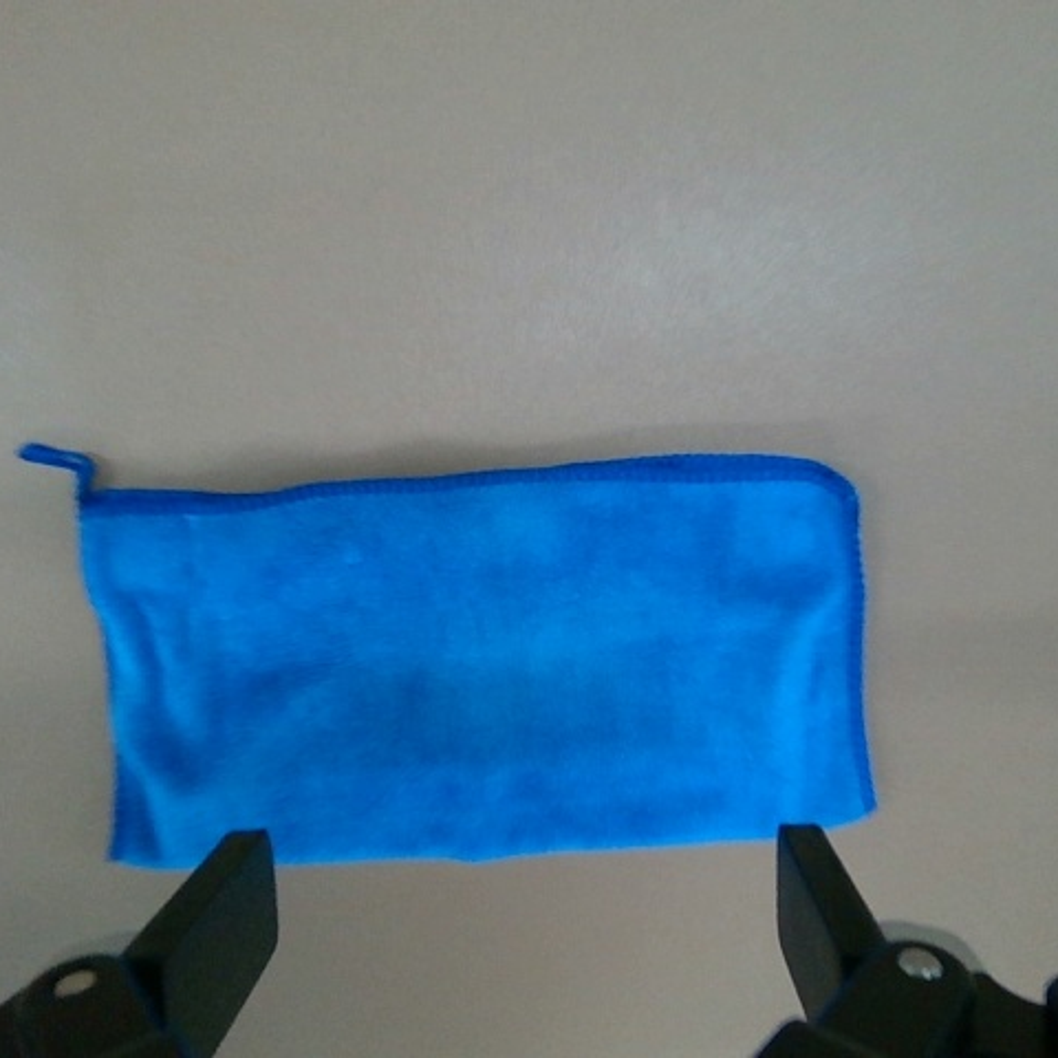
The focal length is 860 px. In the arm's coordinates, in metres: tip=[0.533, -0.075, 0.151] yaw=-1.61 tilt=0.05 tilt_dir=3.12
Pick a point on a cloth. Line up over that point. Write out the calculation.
Cloth: at (585, 655)
Spot straight below the gripper: (549, 626)
Offset right in the picture ≈ 0.013 m
Offset up in the picture ≈ -0.011 m
Picture right, in the arm's axes = (cos(yaw), sin(yaw)) = (cos(-1.61), sin(-1.61)) = (-0.039, -0.999)
Picture up, in the arm's axes = (-sin(yaw), cos(yaw)) = (0.999, -0.039)
Move = offset right × picture right + offset up × picture up = 0.013 × (-0.039, -0.999) + (-0.011) × (0.999, -0.039) = (-0.011, -0.013) m
New position = tip + move = (0.533, -0.075) + (-0.011, -0.013) = (0.522, -0.088) m
Length of the move = √((-0.011)² + (-0.013)²) = 0.017 m
Lined up before the move (within 0.02 m)? 0.017 < 0.02, so yes
